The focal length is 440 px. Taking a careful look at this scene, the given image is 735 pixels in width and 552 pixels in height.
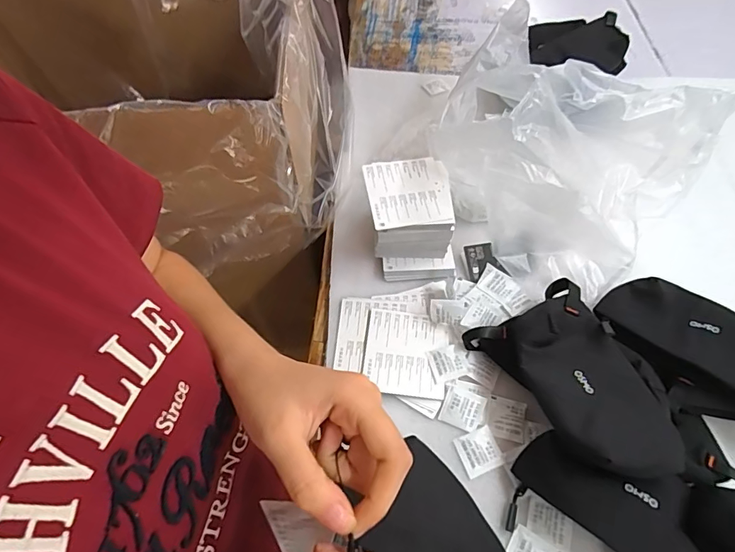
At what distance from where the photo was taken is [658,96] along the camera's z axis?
18.29 inches

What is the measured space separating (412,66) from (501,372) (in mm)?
621

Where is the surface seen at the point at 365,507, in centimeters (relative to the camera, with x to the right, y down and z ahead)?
(0.0, 11.2, 21.3)

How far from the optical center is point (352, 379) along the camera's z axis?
9.45 inches

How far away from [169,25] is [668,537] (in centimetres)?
99.8

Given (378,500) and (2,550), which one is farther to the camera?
(378,500)

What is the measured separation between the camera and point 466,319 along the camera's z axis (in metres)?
0.492

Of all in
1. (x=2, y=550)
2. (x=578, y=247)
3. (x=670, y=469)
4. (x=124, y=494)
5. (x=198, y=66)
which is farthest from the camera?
(x=198, y=66)

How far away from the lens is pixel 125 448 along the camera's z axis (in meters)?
0.212

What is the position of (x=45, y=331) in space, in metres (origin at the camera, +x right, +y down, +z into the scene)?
(-0.138, 0.024, 0.195)

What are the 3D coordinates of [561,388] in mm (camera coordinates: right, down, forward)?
(188, 108, 413)

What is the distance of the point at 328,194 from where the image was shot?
59.1 centimetres

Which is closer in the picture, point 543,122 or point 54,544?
point 54,544

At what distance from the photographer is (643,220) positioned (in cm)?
54.5

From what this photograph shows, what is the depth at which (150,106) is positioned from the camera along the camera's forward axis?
460 mm

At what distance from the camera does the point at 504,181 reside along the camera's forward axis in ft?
1.577

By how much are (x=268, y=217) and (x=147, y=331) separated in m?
0.324

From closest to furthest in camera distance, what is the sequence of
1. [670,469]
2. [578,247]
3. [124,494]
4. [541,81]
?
[124,494]
[670,469]
[541,81]
[578,247]

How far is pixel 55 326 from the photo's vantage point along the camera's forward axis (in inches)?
7.84

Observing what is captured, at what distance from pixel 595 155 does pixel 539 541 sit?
1.384 feet

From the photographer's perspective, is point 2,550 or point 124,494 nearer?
point 2,550

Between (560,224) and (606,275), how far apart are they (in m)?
0.085

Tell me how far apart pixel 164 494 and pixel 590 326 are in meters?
0.413
